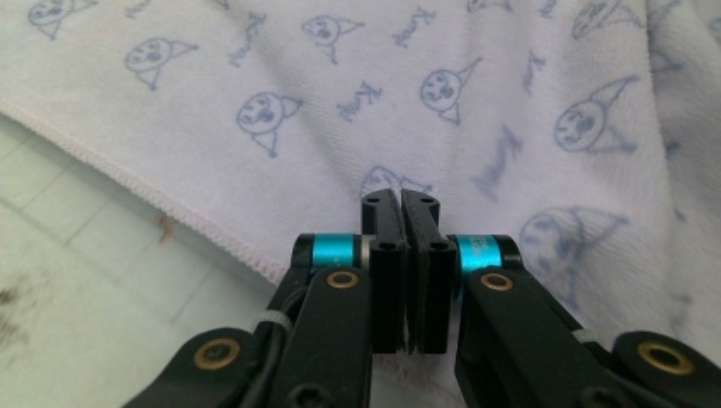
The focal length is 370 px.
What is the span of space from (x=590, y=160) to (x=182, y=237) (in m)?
0.13

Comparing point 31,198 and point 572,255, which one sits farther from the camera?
point 31,198

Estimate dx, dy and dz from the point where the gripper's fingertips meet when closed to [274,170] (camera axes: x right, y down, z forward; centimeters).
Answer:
(-3.7, -1.8, 0.4)

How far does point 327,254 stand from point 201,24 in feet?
0.43

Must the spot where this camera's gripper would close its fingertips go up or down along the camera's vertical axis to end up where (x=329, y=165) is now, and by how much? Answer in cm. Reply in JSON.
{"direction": "up", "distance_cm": 2.0}

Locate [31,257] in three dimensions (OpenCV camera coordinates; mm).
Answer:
(-106, 17, 118)

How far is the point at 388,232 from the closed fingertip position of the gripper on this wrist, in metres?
0.03

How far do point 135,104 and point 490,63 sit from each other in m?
0.14

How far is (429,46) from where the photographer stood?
0.16 m

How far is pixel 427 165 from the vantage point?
0.401 feet

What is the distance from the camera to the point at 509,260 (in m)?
0.08

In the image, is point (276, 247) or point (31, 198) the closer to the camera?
point (276, 247)

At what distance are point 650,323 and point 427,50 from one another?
123mm

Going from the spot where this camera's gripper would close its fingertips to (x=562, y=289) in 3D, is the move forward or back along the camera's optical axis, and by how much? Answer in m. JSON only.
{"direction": "back", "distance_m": 0.019}

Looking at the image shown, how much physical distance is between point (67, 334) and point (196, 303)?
3.8 centimetres

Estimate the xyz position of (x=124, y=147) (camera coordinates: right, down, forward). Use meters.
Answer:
(-0.079, -0.019, 0.123)

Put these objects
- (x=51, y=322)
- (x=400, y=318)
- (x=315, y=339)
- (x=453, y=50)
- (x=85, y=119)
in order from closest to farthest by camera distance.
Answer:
(x=315, y=339) → (x=400, y=318) → (x=51, y=322) → (x=85, y=119) → (x=453, y=50)

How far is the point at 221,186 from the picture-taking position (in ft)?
0.37

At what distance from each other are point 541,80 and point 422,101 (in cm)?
4.9

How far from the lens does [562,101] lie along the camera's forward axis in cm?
13.6

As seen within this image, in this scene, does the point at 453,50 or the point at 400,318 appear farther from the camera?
the point at 453,50

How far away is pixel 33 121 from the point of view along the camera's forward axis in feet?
0.45

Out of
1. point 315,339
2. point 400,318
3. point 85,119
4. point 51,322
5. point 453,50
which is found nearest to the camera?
point 315,339

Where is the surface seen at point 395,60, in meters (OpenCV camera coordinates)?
(0.014, -0.059, 0.152)

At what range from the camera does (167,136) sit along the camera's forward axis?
12.6 centimetres

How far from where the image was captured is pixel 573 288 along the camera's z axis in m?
0.10

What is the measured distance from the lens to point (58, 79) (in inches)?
5.60
